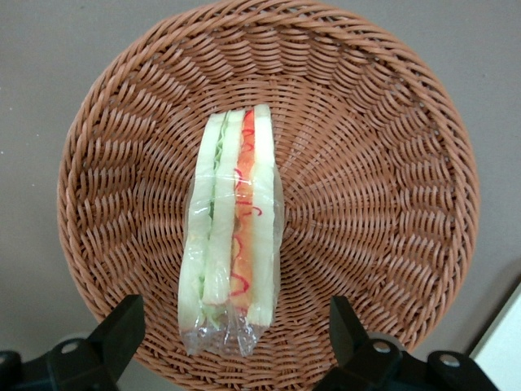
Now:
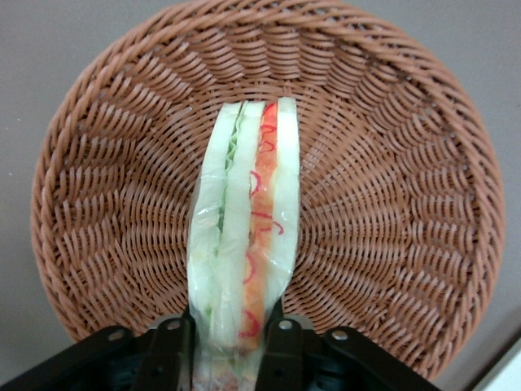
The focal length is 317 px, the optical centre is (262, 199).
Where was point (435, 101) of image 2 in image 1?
[401, 76]
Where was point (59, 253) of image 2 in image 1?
[84, 247]
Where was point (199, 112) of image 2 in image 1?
[197, 110]
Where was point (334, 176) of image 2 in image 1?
[323, 155]
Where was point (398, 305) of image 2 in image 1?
[395, 269]
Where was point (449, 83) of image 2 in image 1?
[412, 59]
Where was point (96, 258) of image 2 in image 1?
[116, 251]
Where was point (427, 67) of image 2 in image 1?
[391, 48]
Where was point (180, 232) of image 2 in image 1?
hidden
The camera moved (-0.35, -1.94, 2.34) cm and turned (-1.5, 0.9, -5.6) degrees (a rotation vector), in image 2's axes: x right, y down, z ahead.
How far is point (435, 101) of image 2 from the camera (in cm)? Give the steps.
In image 1: (401, 76)
Lens distortion: small
Without the rotation = (401, 76) rotated by (1.5, -0.9, 5.6) degrees = (408, 81)
Disparity in x = 408 − 435 = -27 px
Pixels from centre = 408 − 262 = 146 px
Depth = (focal length × move right − pixels from centre × move ahead) ÷ disparity = (317 × (-0.35) − 146 × 2.34) ÷ (-27) = (-110.95 − 341.64) ÷ (-27) = -452.59 ÷ (-27) = 16.8 cm
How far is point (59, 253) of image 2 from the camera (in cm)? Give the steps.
In image 1: (84, 247)
Lens distortion: small
Without the rotation = (84, 247) rotated by (1.5, -0.9, 5.6) degrees = (74, 221)
Disparity in y = 221 − 253 = -32 px
Pixels from centre = 221 − 199 = 22 px
Depth = (focal length × move down − pixels from centre × move ahead) ÷ disparity = (317 × (-1.94) − 22 × 2.34) ÷ (-32) = (-614.98 − 51.48) ÷ (-32) = -666.46 ÷ (-32) = 20.8 cm
